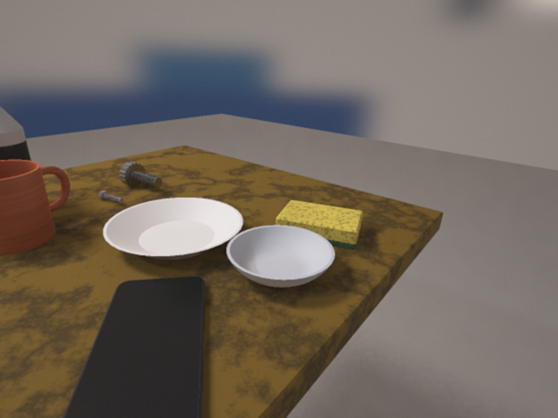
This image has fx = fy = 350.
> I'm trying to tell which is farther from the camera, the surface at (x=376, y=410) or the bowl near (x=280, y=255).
the surface at (x=376, y=410)
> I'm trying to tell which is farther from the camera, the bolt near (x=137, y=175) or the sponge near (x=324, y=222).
the bolt
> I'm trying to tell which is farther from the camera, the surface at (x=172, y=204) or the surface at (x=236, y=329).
the surface at (x=172, y=204)
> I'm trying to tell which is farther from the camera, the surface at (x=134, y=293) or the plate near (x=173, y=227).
the plate near (x=173, y=227)
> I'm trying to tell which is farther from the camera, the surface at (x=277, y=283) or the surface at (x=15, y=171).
the surface at (x=15, y=171)
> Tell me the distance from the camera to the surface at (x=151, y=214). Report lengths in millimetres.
436 mm
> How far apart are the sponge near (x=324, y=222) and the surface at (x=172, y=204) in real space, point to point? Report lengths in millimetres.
198 mm
